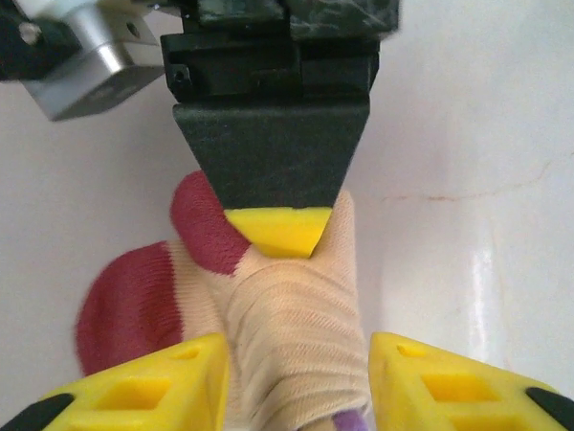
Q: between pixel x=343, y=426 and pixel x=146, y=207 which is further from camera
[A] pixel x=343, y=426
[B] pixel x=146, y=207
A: [B]
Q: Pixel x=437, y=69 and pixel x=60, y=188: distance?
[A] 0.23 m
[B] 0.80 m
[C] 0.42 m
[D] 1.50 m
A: [A]
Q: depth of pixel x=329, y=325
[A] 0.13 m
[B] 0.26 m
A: [A]
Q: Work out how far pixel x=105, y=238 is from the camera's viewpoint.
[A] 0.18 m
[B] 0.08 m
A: [A]
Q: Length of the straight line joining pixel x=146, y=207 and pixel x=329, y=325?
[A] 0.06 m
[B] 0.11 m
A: [B]
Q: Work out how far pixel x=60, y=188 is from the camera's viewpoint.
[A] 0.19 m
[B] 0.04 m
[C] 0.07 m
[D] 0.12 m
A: [A]
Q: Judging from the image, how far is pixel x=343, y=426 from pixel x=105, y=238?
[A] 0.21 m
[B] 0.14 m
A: [B]
